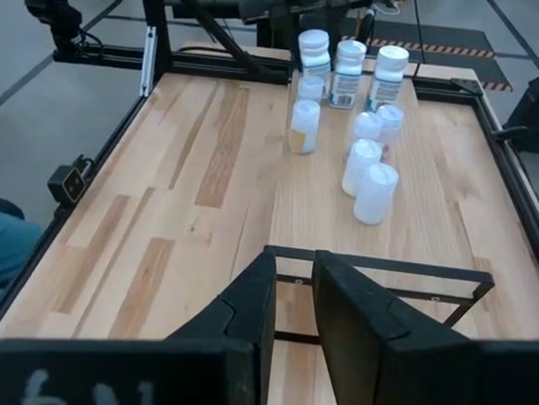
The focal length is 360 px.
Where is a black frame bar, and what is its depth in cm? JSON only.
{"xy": [459, 91], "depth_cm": 83.6}
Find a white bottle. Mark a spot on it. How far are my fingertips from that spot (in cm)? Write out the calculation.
Where the fingertips would meet: at (299, 267), depth ≈ 10.9 cm
White bottle: at (392, 61), depth ≈ 48.0 cm
Ahead = object depth - fingertip depth = 48.0 - 10.9 = 37.1 cm
Right of the fingertips ≈ 16.0 cm
Down from the fingertips ≈ -20.9 cm
Straight-line distance = √(ahead² + right² + down²) = √(37.1² + 16.0² + (-20.9)²) = 45.5 cm
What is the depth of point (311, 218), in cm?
39.1
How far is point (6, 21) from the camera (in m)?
2.92
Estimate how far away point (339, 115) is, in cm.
52.4
